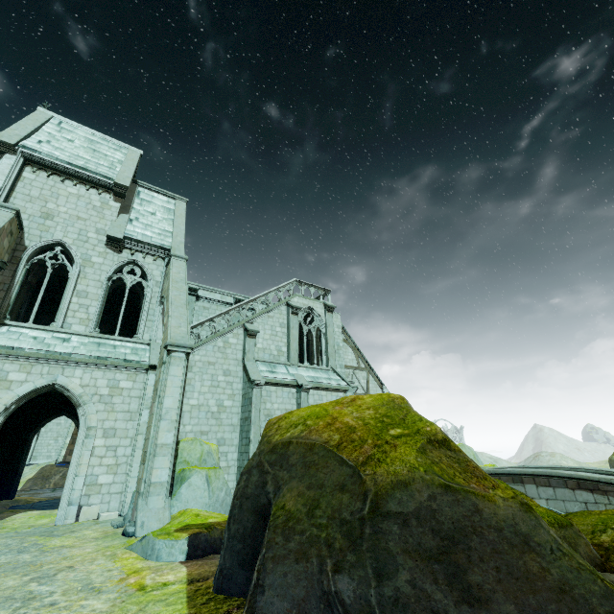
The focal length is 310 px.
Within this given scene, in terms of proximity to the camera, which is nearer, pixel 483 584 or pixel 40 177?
pixel 483 584

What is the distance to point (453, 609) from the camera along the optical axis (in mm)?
3139

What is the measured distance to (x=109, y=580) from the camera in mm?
5758

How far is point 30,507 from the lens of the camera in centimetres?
1573

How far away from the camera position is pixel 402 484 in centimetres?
409

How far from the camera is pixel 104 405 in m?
12.8

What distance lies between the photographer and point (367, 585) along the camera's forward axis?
3387mm

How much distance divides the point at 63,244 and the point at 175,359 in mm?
9281

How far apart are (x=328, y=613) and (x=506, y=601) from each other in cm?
190

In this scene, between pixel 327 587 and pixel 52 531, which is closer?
pixel 327 587

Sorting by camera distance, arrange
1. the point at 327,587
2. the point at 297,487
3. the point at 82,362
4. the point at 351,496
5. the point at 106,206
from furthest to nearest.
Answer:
the point at 106,206 > the point at 82,362 > the point at 297,487 > the point at 351,496 > the point at 327,587

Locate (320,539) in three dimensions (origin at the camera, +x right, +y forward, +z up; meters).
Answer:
(0.18, 4.00, -3.03)

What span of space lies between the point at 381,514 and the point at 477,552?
1.08 metres

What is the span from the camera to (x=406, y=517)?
380 cm

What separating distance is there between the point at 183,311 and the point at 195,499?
6.99 metres

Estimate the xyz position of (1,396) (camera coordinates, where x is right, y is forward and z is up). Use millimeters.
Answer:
(-11166, 11219, -3278)

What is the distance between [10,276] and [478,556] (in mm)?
18109

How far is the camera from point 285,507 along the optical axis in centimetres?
467

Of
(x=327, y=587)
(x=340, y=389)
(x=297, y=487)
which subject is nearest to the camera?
(x=327, y=587)

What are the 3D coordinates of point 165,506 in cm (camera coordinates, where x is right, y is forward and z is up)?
(-431, 934, -606)

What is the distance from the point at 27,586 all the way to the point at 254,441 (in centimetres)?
1045

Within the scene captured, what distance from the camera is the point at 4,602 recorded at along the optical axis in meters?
5.01

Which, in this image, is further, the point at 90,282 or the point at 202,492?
the point at 90,282
